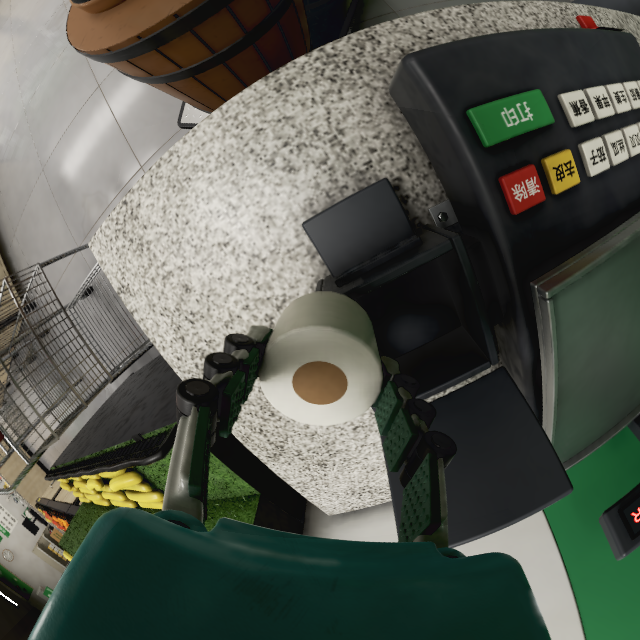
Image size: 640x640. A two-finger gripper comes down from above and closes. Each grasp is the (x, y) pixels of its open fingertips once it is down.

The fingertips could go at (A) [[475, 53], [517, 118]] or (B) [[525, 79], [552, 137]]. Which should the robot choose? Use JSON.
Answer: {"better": "B", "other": "finger_hits_object"}

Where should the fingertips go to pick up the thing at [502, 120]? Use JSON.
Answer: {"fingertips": [[495, 85], [527, 149]]}

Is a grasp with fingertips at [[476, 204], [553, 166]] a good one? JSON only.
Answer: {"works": false, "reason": "blocked"}

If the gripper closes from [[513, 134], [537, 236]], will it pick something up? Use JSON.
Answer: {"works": false, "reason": "blocked"}

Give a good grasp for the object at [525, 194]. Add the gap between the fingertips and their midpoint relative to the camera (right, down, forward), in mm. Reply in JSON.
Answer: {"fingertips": [[513, 158], [526, 218]], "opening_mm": 44, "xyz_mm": [140, -92, 143]}

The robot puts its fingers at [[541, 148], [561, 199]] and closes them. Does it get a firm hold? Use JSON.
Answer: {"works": true}

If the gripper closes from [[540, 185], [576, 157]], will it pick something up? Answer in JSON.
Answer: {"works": false, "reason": "blocked"}

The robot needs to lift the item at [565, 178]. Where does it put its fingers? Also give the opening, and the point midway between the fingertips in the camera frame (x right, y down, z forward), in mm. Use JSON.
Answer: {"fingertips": [[547, 138], [567, 202]], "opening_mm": 52, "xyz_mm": [178, -111, 131]}

